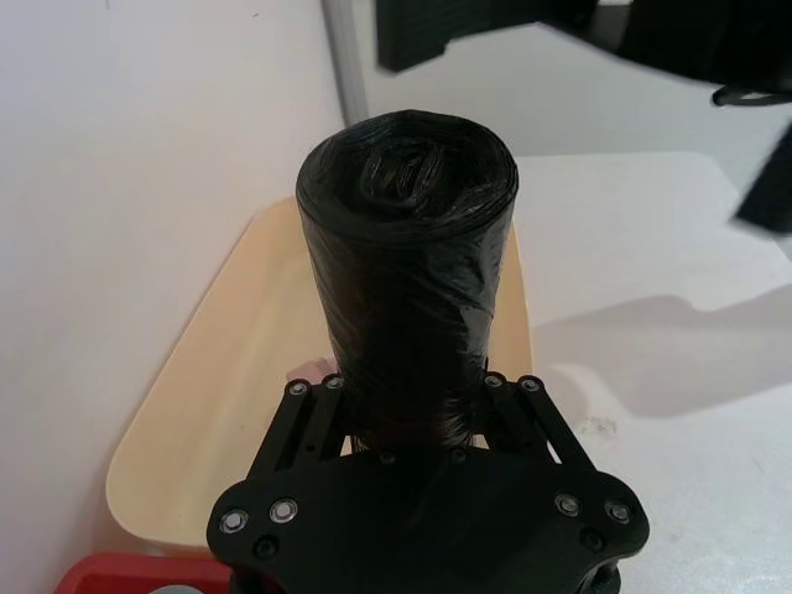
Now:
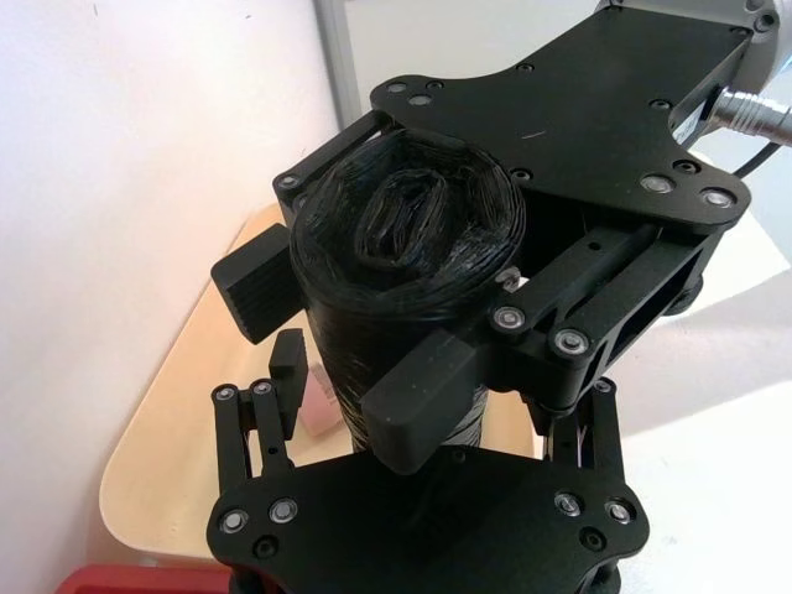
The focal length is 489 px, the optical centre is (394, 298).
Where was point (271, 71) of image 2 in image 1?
[277, 72]
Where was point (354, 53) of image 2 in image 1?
[359, 56]
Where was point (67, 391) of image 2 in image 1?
[74, 384]
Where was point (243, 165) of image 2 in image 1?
[248, 164]
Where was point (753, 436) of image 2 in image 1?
[753, 436]
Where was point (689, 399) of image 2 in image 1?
[690, 399]
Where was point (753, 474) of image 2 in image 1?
[753, 474]
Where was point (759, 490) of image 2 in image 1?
[759, 490]
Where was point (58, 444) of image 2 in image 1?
[65, 436]
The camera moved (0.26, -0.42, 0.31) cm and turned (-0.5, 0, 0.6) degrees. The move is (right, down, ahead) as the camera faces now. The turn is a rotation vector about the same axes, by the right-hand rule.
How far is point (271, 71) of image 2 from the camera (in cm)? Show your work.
Same point in image 1: (277, 72)
Lens distortion: small
Without the rotation = (277, 72) rotated by (0.5, 0, -0.6) degrees = (274, 68)
Parallax in x = 274 - 271 = 3 px, too small to triangulate
Estimated depth ≈ 51.8 cm
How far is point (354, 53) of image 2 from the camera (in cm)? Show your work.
Same point in image 1: (359, 56)
Lens distortion: small
Without the rotation = (359, 56) rotated by (0.5, 0, -0.6) degrees = (356, 51)
Parallax in x = 356 - 354 = 2 px, too small to triangulate
Estimated depth ≈ 67.8 cm
